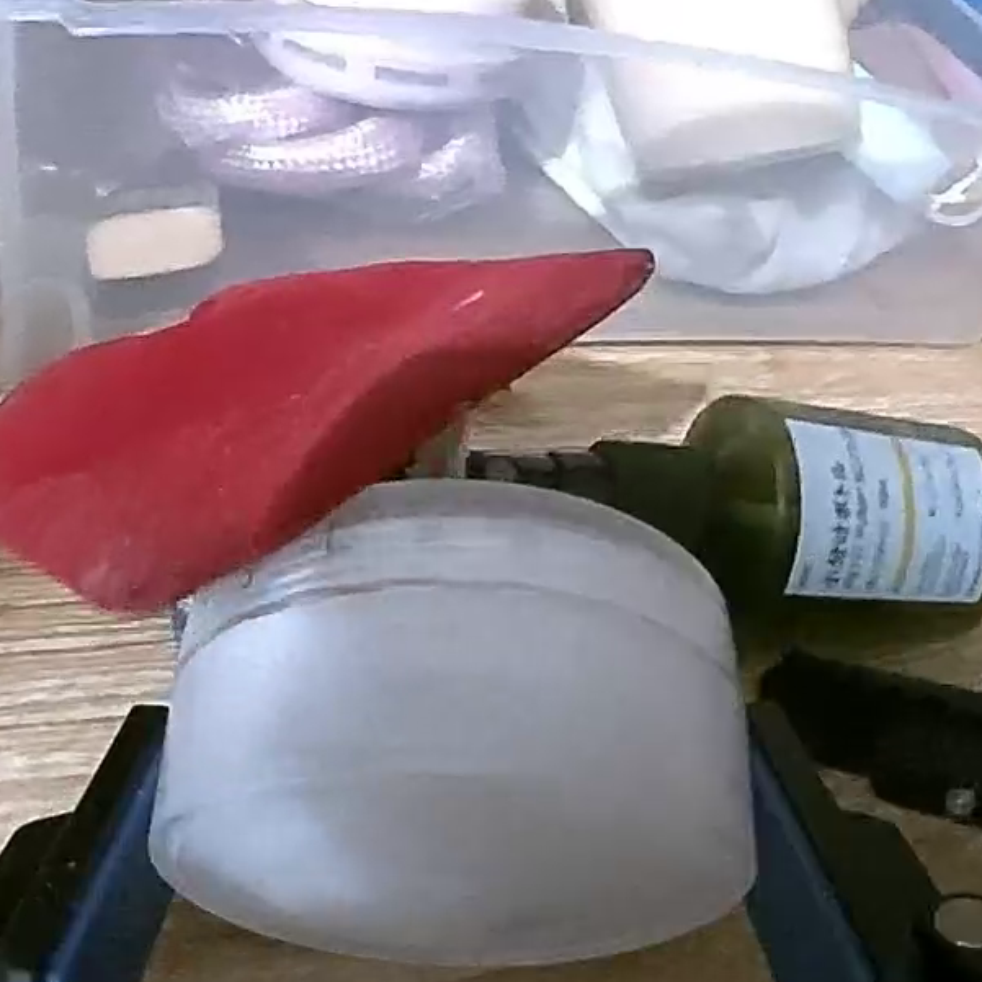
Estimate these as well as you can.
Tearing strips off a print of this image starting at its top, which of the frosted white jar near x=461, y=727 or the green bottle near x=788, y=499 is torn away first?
the green bottle

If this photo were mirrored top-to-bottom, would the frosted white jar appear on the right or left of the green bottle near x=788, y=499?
left

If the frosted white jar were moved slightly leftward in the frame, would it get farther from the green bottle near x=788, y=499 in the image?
yes

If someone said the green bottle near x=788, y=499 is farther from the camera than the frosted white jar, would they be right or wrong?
right

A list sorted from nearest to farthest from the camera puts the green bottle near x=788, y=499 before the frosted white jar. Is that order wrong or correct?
wrong

